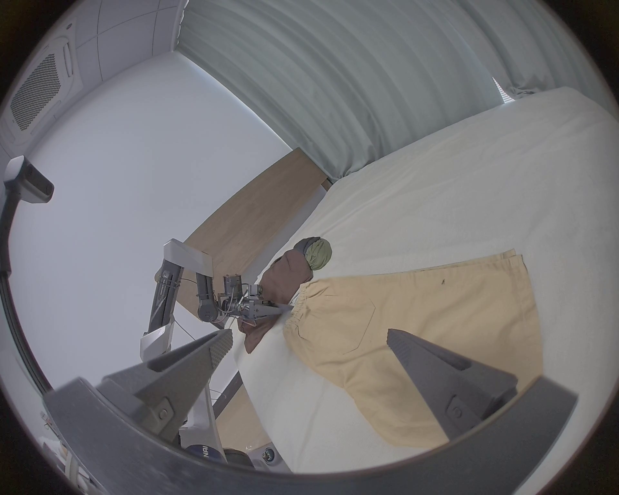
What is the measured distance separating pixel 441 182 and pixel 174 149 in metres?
1.542

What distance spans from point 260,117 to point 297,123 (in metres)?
0.372

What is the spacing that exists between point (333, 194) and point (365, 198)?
1.663ft

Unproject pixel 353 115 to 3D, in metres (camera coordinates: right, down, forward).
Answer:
(0.308, -0.909, 0.936)

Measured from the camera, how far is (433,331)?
0.197m

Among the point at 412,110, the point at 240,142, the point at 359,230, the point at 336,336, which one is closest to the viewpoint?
the point at 336,336

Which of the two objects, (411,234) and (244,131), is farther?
(244,131)

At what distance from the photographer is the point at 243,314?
1.419 feet

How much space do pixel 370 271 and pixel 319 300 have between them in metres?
0.146

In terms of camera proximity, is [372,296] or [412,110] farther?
[412,110]

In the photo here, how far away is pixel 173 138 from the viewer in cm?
88.1

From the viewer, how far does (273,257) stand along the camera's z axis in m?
1.057

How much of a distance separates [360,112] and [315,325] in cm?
128.6

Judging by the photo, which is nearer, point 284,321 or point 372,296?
point 372,296

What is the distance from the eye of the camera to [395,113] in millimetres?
806

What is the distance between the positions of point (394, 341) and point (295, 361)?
1.156 ft

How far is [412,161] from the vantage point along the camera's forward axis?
25.91 inches

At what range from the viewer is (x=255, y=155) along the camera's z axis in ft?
3.989

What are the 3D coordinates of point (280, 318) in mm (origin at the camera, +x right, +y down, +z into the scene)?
(-94, 235, 528)

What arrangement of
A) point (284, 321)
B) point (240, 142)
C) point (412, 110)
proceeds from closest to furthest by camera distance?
point (284, 321), point (412, 110), point (240, 142)

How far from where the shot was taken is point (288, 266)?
0.673 meters

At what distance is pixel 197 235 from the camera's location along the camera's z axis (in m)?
0.907

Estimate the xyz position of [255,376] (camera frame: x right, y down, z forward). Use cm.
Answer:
(-15.1, 36.4, 38.9)
